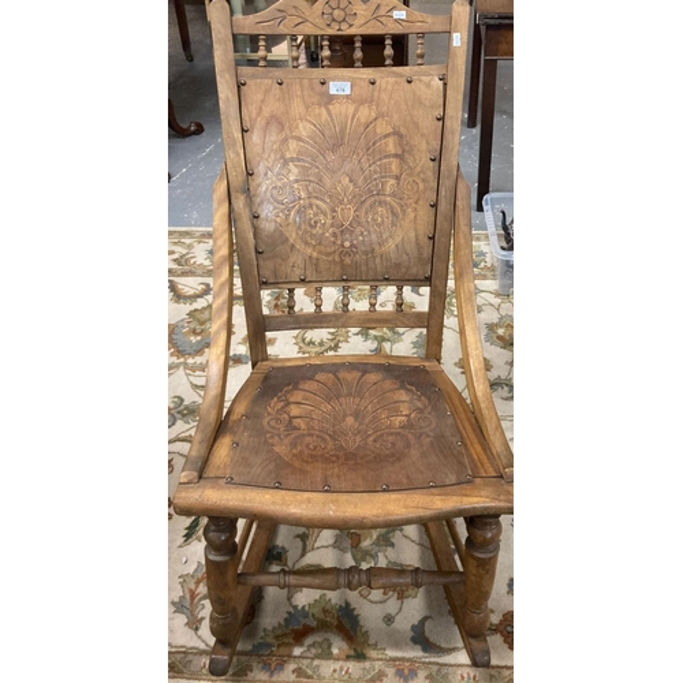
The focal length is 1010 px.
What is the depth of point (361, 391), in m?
1.551
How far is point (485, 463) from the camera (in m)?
1.409
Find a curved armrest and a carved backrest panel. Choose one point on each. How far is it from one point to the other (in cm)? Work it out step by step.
Curved armrest: pixel (219, 333), depth ≈ 149.7 cm
Carved backrest panel: pixel (343, 172), depth ≈ 156.9 cm
Difference in the image plane ≈ 31.0 cm
Depth difference = 156.9 - 149.7 = 7.2 cm
Straight-line distance = sqrt(difference in the image plane^2 + depth difference^2) = sqrt(31.0^2 + 7.2^2) = 31.8 cm
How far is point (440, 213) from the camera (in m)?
1.572
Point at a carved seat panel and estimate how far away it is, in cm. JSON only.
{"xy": [347, 429], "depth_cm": 147.4}
